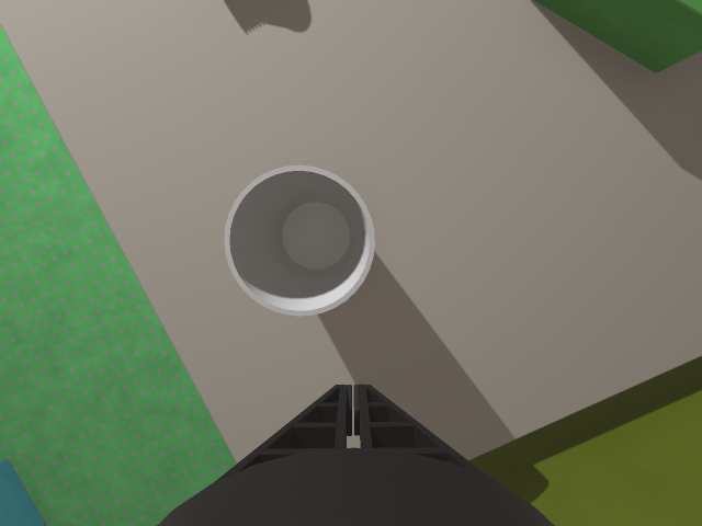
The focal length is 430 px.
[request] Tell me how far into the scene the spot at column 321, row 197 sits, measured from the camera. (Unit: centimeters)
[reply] around 30.9 cm
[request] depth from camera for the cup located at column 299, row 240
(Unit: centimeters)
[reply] around 33.4 cm
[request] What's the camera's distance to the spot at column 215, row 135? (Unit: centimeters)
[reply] around 33.1 cm
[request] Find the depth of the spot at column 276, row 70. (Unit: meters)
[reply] around 0.325 m
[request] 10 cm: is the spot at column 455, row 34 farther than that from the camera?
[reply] yes
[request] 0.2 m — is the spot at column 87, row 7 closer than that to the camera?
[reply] no
